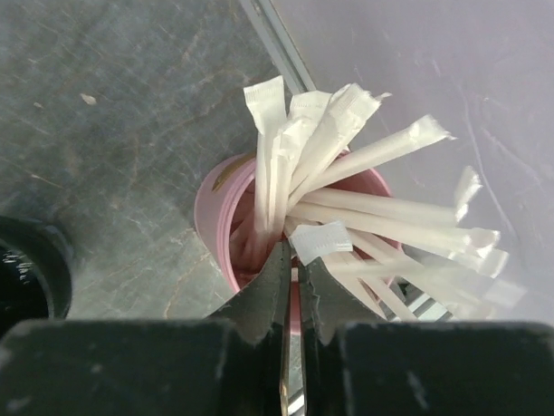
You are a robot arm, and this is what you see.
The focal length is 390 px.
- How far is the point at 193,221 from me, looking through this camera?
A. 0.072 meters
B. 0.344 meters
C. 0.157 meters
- B.
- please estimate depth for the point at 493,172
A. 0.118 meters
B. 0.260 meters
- B.
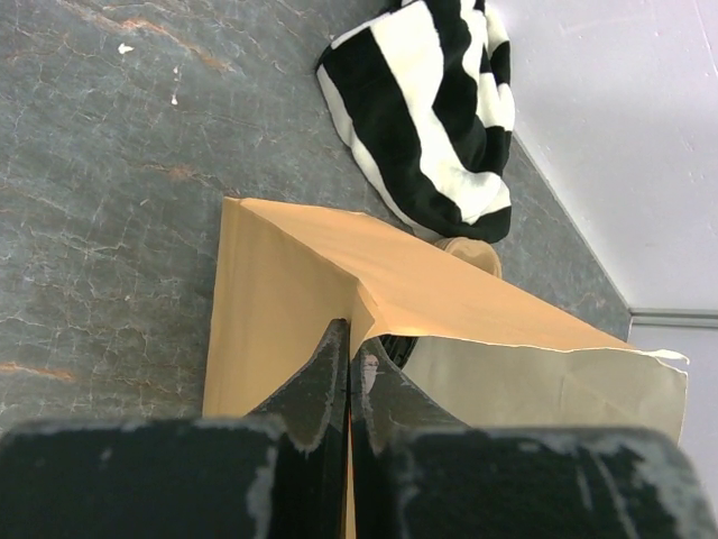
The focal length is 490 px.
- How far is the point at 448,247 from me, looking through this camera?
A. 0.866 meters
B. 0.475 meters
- B.
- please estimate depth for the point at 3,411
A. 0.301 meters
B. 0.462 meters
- A.
